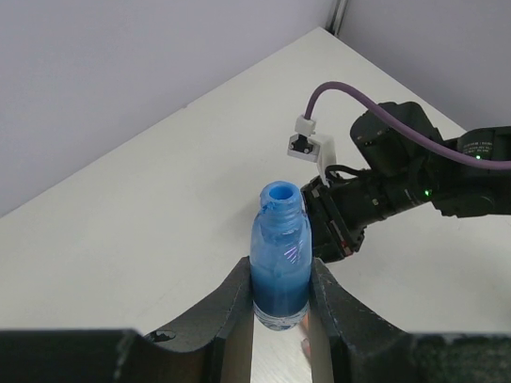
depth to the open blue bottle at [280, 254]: 10.8 centimeters
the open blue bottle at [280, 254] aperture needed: 1.9 centimeters
